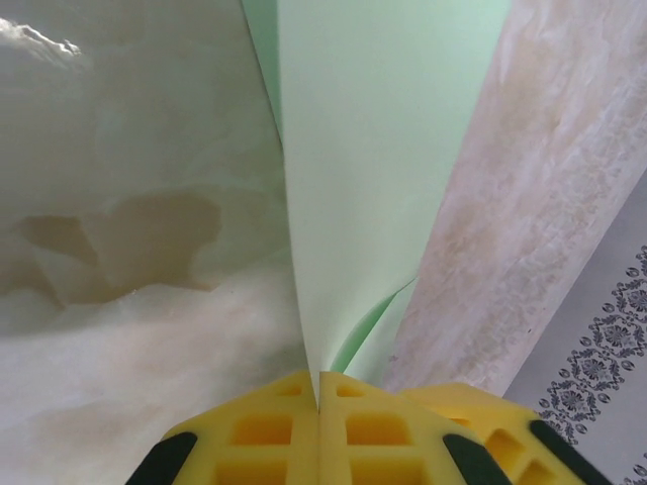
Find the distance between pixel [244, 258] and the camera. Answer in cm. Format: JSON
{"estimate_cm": 10.9}

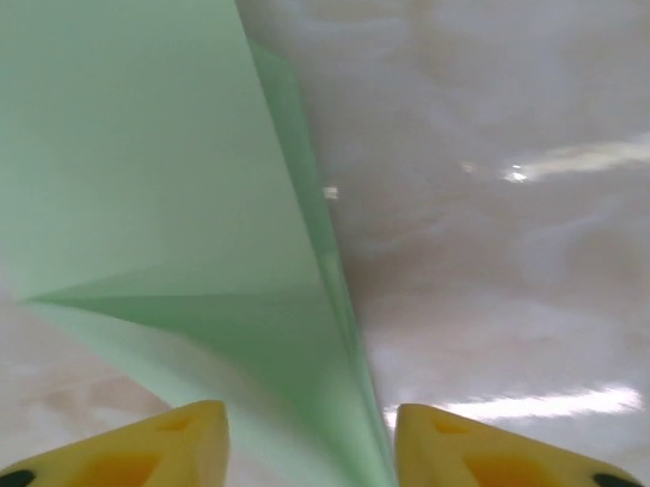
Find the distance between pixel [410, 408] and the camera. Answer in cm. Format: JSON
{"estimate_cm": 8.7}

